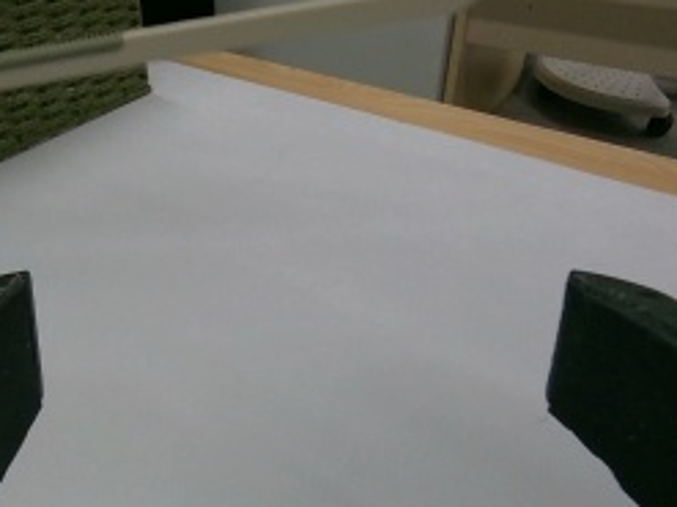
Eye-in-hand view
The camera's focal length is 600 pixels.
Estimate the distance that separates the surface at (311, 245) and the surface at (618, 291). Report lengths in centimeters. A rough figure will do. 27 cm
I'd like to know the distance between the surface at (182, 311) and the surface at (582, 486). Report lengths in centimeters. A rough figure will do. 19 cm
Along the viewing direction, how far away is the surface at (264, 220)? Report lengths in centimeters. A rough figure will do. 37 cm
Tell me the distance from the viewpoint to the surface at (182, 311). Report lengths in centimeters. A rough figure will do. 31 cm
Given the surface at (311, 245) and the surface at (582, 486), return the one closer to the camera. The surface at (582, 486)
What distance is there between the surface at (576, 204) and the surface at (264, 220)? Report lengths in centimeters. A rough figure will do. 20 cm
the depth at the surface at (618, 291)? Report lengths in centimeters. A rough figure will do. 9 cm
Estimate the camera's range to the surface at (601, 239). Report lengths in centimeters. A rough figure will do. 37 cm
